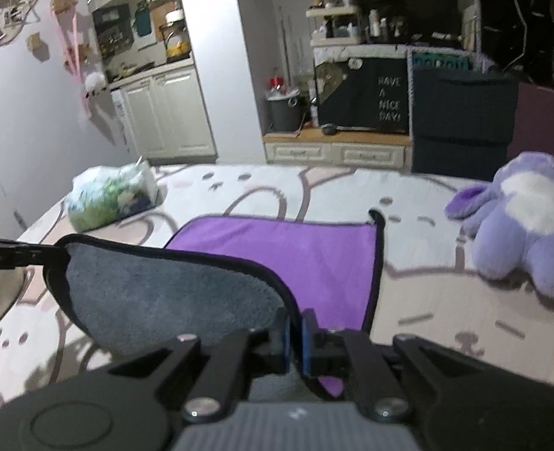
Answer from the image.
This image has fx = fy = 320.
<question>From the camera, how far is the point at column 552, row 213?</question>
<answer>~25.7 centimetres</answer>
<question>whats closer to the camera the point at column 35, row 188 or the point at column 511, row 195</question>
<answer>the point at column 511, row 195</answer>
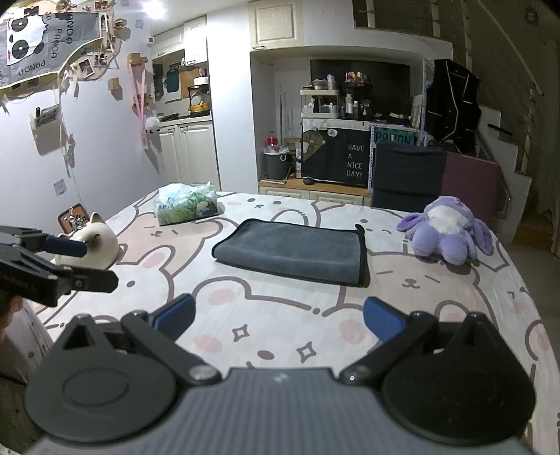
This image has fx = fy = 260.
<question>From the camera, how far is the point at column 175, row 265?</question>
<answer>~52.1 centimetres</answer>
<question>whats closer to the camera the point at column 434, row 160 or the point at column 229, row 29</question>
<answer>the point at column 434, row 160</answer>
